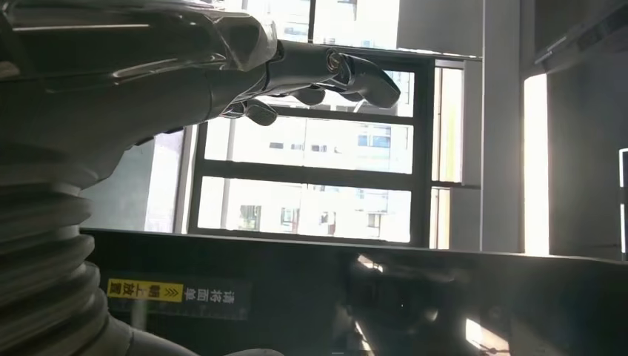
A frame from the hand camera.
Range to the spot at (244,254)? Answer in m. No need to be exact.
0.38

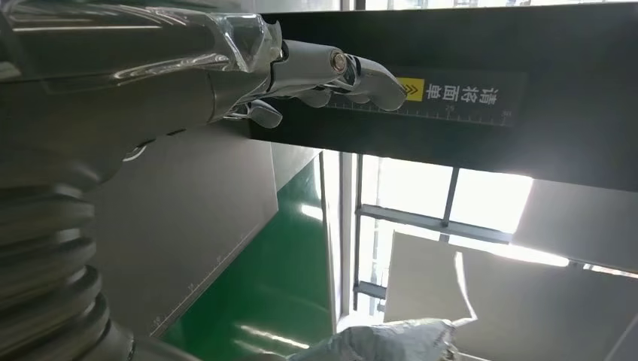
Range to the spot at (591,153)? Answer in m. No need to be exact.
0.27

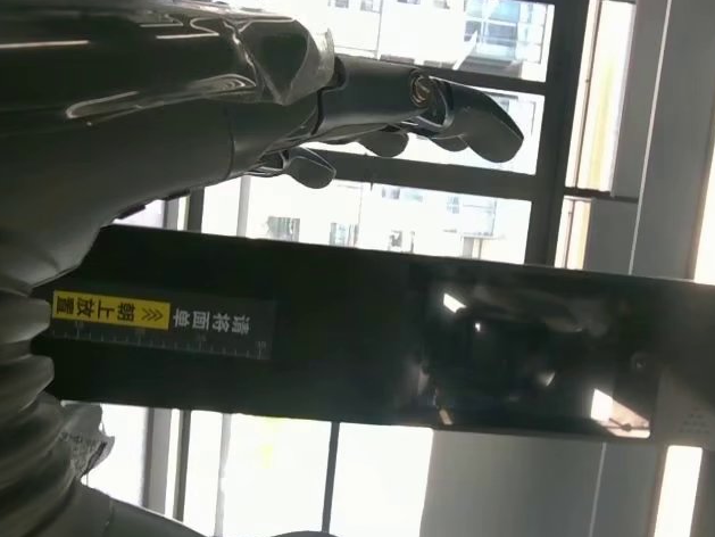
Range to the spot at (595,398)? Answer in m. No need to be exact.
0.38

